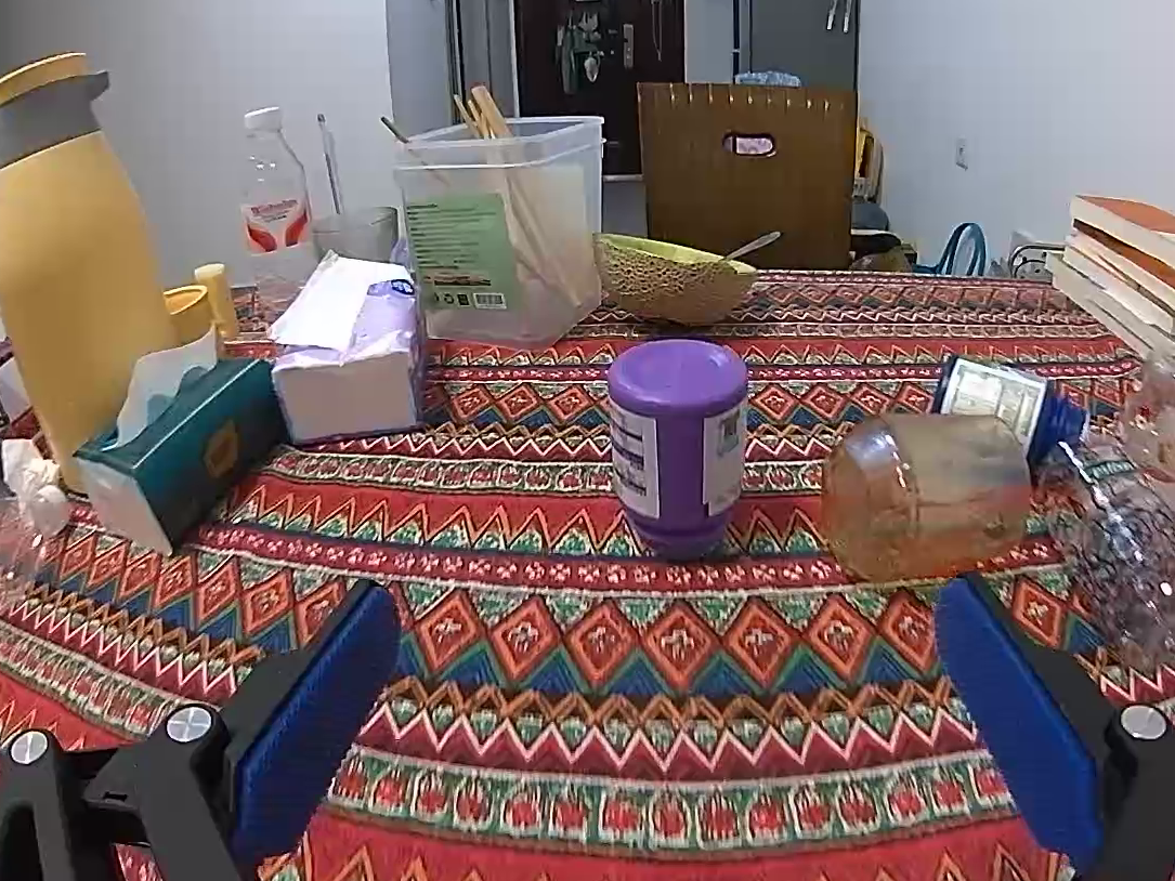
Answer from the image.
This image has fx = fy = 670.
Scanning this image left to right, as in English, would you reach the jug after or before the centre?
(1) after
(2) before
(2)
A horizontal scan of the image sees the jug before the purple jar. At which edge, left or right, does the scan finish?
(1) right
(2) left
(1)
